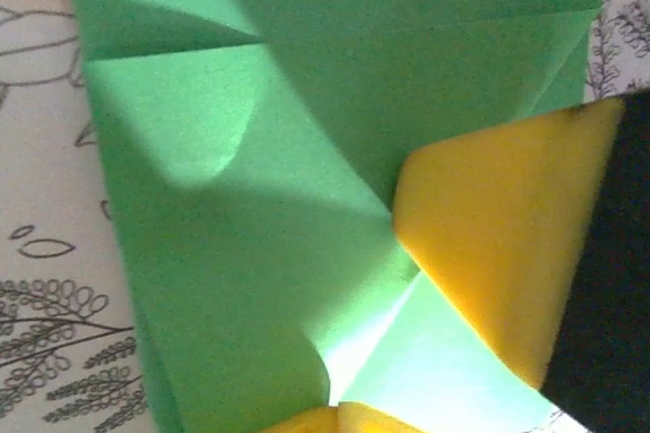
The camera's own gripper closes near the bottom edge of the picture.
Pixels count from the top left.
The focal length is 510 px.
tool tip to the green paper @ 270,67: 64 millimetres.
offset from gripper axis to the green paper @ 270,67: Left 10 millimetres, then up 62 millimetres.
